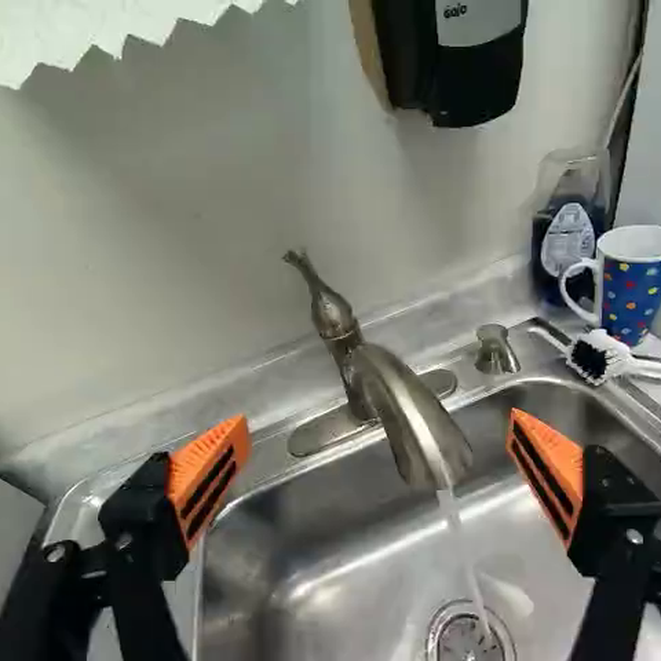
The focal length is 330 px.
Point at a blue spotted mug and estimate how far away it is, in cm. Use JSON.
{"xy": [635, 265], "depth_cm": 36.8}
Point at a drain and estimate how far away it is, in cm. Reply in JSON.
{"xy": [455, 639], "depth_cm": 43.8}
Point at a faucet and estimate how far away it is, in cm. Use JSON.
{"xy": [431, 448], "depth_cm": 20.9}
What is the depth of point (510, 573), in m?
0.472
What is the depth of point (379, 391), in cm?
23.6
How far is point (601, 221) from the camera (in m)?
0.422
